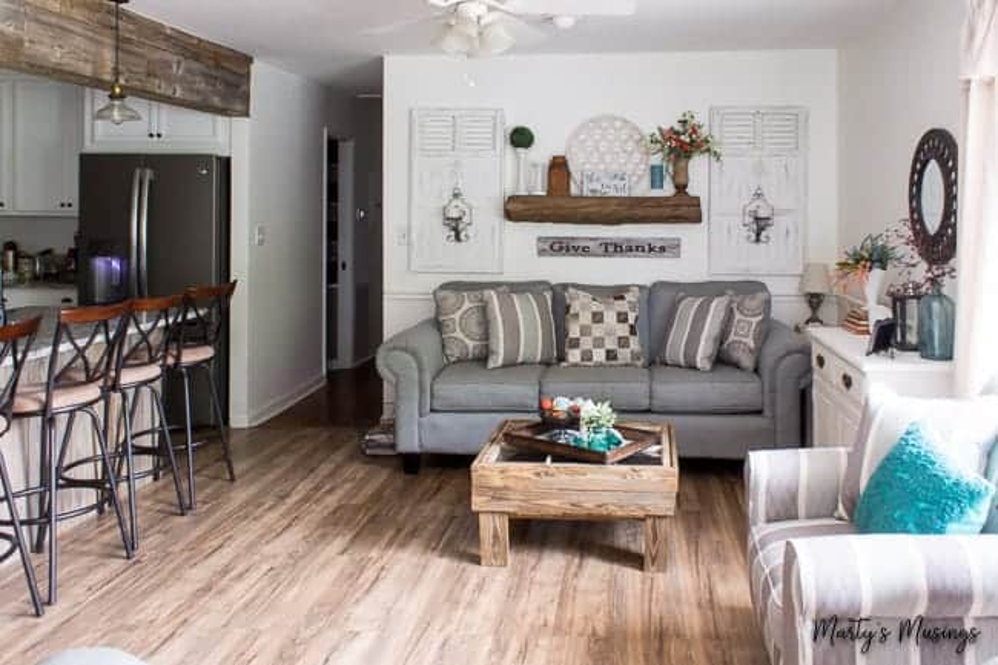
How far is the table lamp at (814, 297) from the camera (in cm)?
572.3
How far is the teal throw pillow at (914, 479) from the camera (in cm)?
236.1
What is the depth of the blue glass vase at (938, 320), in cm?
371.9
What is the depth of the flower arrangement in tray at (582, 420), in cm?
396.7
